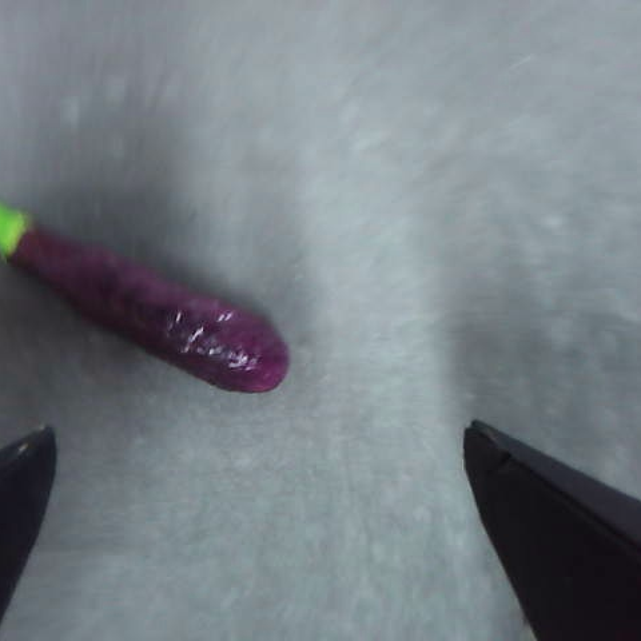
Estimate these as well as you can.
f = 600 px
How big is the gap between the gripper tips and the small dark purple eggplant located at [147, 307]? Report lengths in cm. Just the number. 18.4
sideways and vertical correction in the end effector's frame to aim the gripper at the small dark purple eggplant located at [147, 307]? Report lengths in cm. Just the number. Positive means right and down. (-5.8, 2.8)
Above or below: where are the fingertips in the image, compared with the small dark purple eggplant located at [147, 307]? below
